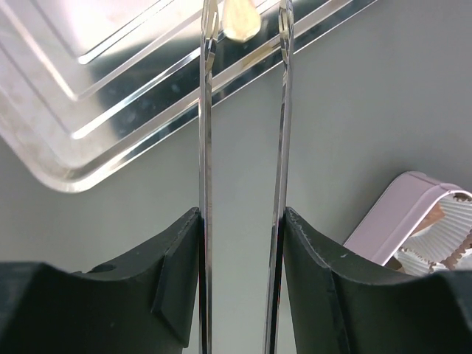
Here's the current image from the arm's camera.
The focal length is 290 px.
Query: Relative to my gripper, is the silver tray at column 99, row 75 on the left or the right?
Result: Left, I think.
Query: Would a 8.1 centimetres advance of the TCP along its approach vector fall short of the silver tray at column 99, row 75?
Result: Yep
